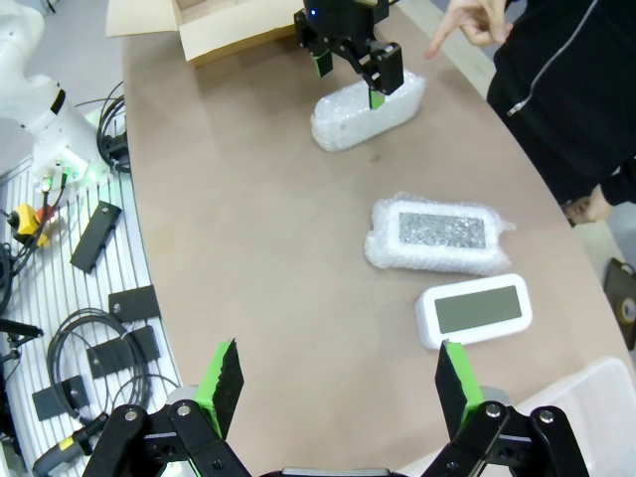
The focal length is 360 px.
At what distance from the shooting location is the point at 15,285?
62.6 centimetres

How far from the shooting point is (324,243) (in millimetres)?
469

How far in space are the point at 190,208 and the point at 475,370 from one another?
447 millimetres

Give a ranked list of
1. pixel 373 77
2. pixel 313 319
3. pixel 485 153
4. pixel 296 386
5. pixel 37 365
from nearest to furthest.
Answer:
pixel 373 77 → pixel 296 386 → pixel 313 319 → pixel 485 153 → pixel 37 365

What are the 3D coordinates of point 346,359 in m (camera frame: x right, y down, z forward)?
(0.033, 0.136, 0.418)

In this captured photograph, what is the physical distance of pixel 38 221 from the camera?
0.620 meters

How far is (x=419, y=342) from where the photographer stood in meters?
0.421

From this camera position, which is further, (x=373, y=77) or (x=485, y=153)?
(x=485, y=153)

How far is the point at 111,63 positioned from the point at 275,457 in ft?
7.833

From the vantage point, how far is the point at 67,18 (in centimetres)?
217.7

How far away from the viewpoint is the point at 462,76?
0.565 m

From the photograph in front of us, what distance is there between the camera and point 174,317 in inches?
17.50

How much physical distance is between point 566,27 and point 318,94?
1.378ft

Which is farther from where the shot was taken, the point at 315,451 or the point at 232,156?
the point at 232,156

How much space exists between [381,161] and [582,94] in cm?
34.3

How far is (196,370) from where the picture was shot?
0.421 meters

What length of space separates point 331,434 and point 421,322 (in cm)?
17.2

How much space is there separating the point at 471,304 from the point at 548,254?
0.177 m

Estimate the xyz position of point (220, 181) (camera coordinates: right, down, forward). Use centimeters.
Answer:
(-14.4, -9.6, 50.9)

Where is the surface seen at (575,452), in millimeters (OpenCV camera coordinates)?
(67, 54, 65)

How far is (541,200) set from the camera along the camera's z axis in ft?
1.568

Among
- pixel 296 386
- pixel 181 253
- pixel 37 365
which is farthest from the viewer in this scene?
pixel 37 365

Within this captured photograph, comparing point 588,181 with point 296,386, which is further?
point 588,181
